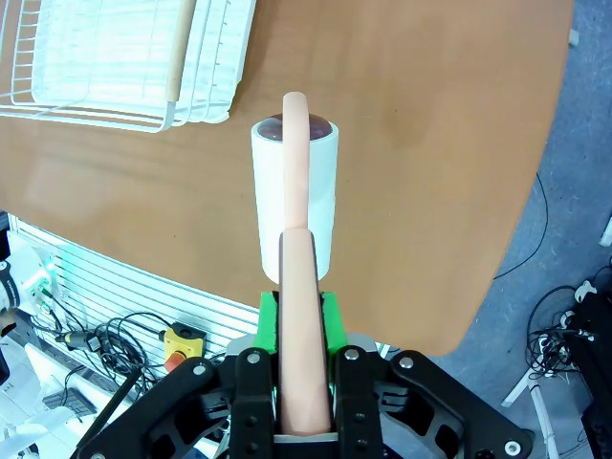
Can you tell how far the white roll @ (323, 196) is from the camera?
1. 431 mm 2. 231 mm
2
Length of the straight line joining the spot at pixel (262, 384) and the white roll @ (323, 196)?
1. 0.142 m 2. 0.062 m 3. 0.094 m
1
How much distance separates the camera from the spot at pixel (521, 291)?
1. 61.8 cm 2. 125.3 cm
2
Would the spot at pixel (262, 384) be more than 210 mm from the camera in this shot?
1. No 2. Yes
1
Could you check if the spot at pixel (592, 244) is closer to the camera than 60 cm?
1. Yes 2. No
2
